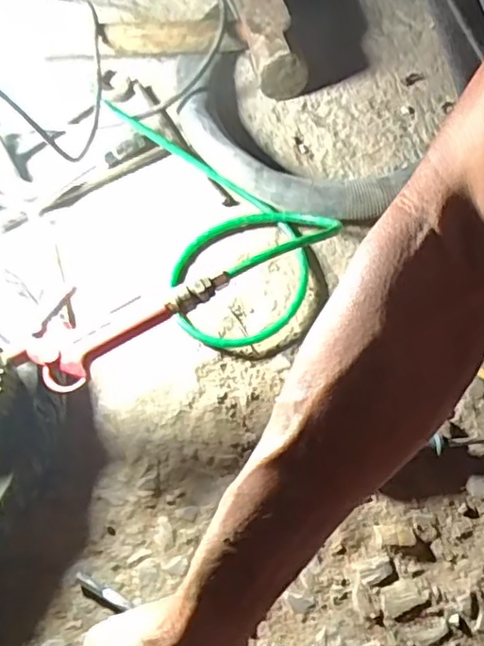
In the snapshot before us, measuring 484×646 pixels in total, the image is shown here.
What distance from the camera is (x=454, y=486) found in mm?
519

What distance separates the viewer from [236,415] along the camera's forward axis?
22.28 inches

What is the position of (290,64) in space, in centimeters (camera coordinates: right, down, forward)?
(5.2, -26.3, 66.2)

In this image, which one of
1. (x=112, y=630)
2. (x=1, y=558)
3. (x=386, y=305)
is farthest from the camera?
(x=1, y=558)

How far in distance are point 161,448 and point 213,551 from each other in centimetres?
23.1

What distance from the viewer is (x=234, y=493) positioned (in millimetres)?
338

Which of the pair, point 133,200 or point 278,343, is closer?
point 278,343

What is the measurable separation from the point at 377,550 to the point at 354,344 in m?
0.269

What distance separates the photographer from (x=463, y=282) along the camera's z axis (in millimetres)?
304

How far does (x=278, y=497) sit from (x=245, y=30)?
1.797 feet

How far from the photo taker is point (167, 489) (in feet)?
1.770

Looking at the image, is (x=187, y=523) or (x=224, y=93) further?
(x=224, y=93)

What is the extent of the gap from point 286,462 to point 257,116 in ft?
1.579

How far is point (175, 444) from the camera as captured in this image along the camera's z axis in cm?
55.3

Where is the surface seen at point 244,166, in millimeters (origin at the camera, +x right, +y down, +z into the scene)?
(5, -153, 633)

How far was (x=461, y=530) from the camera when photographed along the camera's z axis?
50.5 centimetres

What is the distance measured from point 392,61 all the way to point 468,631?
1.985ft

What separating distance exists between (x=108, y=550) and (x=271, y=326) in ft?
0.805

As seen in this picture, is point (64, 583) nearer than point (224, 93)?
Yes

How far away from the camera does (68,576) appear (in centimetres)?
51.6

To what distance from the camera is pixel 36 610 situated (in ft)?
1.687

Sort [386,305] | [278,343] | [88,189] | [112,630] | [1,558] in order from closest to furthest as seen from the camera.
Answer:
[386,305] → [112,630] → [1,558] → [278,343] → [88,189]

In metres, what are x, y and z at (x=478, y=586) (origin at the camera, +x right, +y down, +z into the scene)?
(0.196, 0.218, 0.483)
